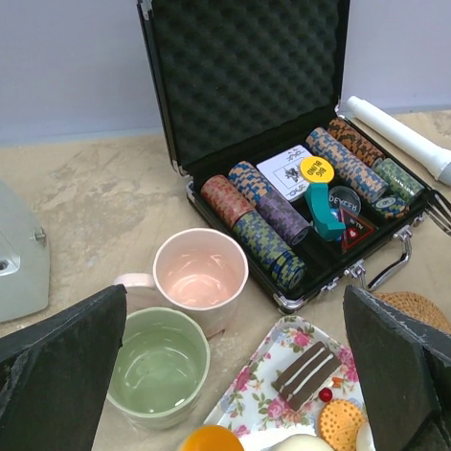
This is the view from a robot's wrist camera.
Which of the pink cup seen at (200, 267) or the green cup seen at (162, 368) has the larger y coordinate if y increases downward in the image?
the green cup
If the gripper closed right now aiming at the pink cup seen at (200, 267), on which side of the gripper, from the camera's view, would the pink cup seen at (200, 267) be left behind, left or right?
left
